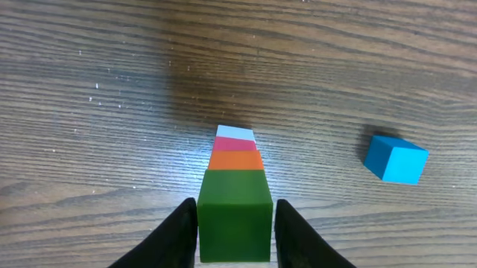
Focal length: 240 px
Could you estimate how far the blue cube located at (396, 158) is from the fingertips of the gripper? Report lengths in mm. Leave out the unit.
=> 125
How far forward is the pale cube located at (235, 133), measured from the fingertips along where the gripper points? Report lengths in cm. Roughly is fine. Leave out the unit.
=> 7
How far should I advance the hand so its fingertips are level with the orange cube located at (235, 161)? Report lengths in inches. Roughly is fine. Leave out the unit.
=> 1
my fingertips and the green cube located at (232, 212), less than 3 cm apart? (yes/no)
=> yes
